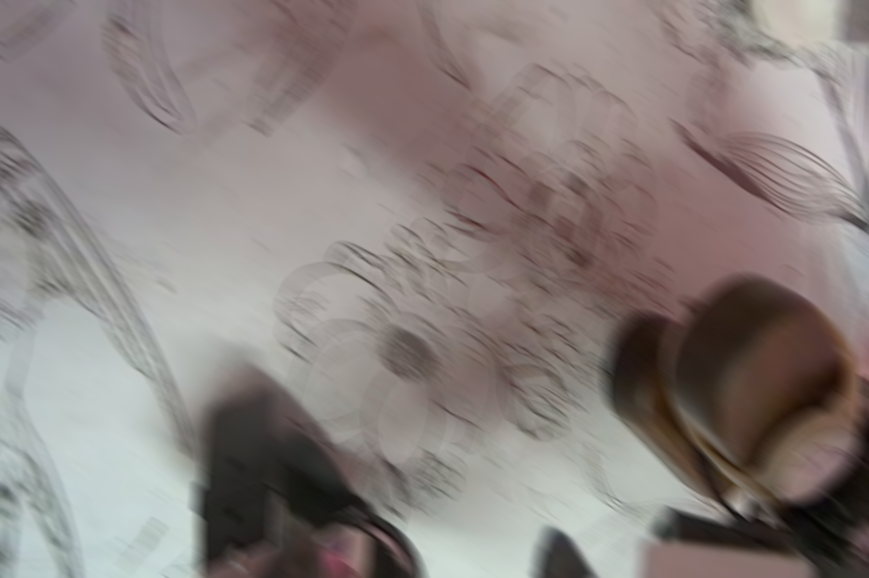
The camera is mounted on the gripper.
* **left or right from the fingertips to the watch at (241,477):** Left
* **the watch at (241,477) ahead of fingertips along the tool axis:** 4.7 cm
